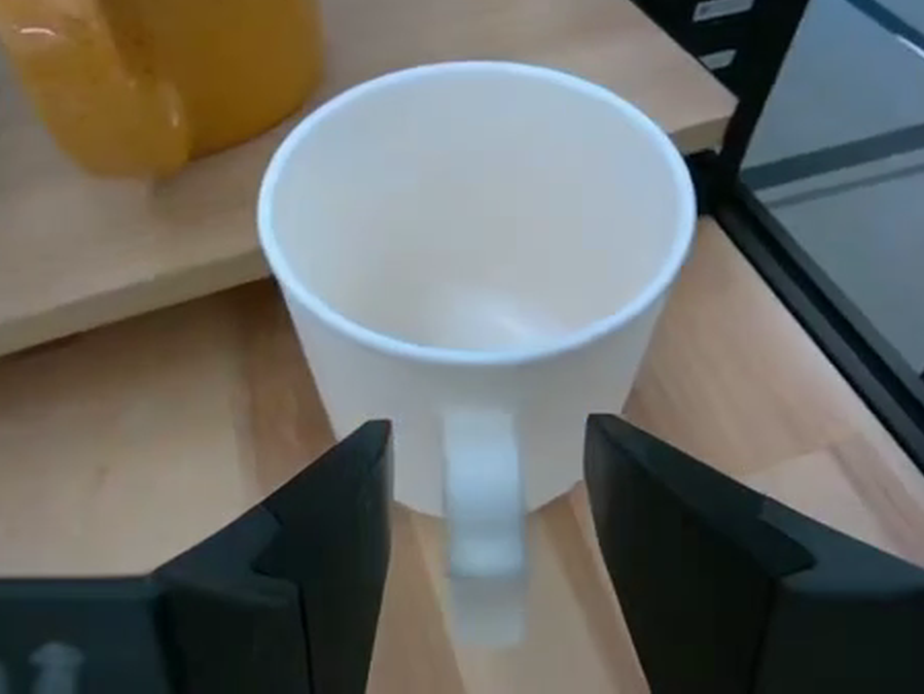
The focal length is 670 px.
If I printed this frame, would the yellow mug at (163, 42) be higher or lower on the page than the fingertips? In the frame, the yellow mug at (163, 42) appears higher than the fingertips.
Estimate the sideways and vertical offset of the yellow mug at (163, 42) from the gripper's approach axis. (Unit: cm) The gripper should go 7.9 centimeters left and 6.7 centimeters up.
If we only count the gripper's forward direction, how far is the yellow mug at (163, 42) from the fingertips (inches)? 3.6 inches or so.
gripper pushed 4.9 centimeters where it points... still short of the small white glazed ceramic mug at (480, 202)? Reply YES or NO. YES
